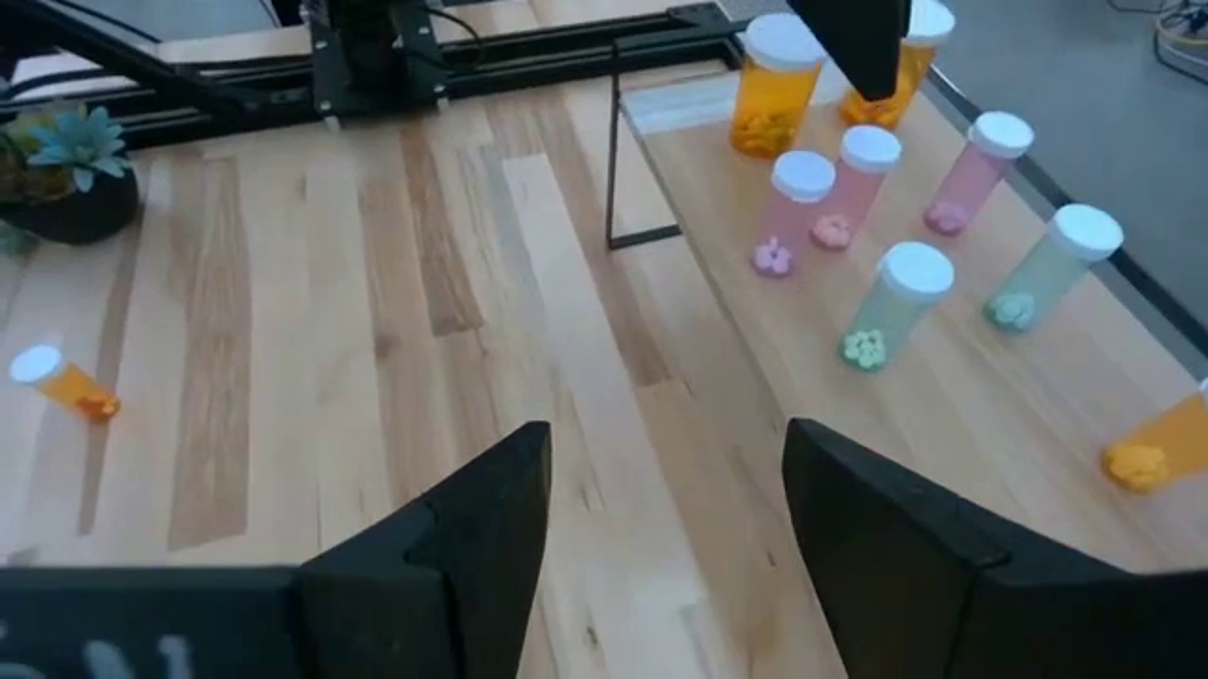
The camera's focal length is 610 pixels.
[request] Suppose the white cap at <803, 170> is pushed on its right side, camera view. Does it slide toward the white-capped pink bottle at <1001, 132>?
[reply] no
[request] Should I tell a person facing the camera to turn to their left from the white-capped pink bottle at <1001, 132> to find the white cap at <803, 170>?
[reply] no
